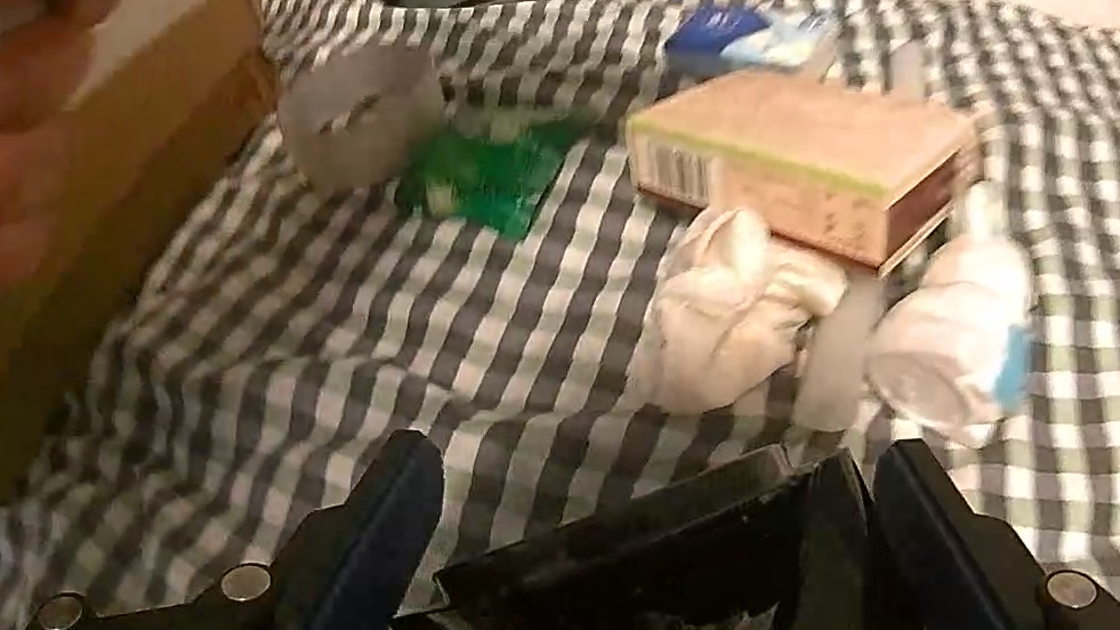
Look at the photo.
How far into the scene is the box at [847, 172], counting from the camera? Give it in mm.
Estimated at 197 millimetres.
